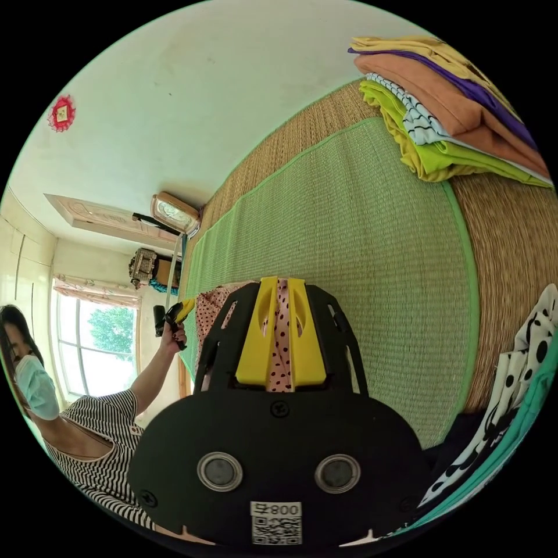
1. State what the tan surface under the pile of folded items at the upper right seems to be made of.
It seems to be made of woven straw or a similar plant fibre.
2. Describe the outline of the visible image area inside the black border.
Round, like a circle
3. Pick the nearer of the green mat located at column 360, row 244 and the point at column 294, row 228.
The green mat located at column 360, row 244 is closest.
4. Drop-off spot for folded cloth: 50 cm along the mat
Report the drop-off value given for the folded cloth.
50 cm
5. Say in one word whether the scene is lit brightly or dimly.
Brightly
